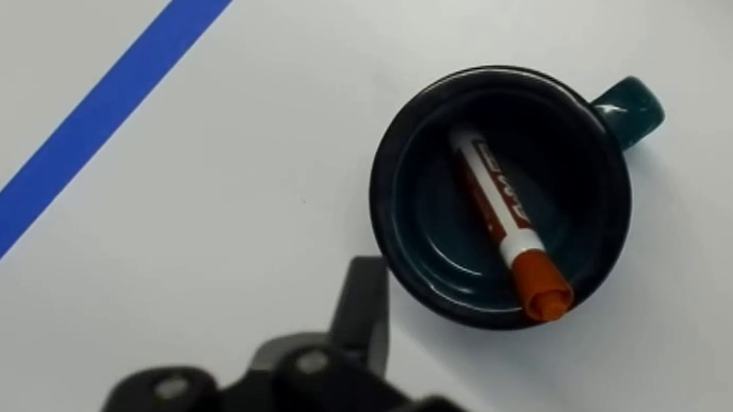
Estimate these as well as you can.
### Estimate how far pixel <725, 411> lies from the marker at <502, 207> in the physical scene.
Straight line: 6.6 in.

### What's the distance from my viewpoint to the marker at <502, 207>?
The camera is 12.6 in from the marker at <502, 207>.

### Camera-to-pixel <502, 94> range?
The depth is 12.0 in.

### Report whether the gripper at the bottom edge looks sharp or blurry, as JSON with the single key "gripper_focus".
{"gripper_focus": "blurry"}

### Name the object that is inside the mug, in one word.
Marker

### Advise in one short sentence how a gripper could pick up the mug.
Grasp it gently by its handle or rim and keep it upright so nothing falls out.

